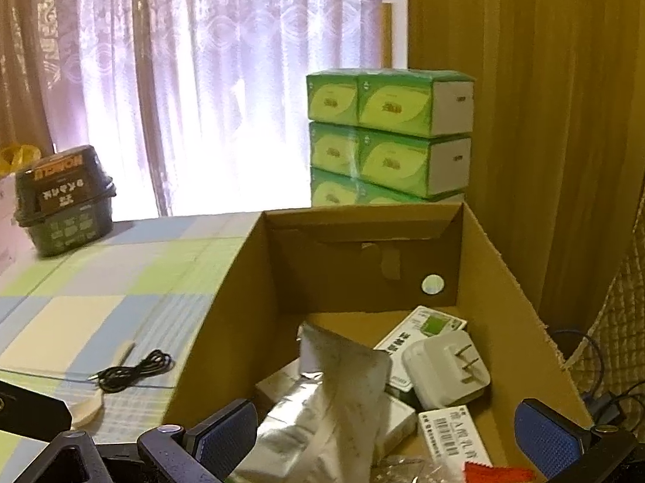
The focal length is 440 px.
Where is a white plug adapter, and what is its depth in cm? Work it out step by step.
Position in the image: (443, 371)
Endpoints: (429, 336), (462, 404)
Apparent size = √((462 - 429)² + (404 - 336)²) = 76 px
Actual size ≈ 6.2 cm
Distance = focal length × actual size / apparent size = 440 × 6.2 / 76 = 35.9 cm
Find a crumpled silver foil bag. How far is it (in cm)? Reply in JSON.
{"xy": [324, 409], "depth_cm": 25.8}
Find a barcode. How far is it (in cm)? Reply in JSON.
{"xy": [444, 437], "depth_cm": 31.0}
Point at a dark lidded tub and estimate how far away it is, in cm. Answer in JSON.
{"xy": [64, 201], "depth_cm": 60.9}
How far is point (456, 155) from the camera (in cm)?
57.1
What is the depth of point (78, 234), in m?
0.662
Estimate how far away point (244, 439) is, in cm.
10.4
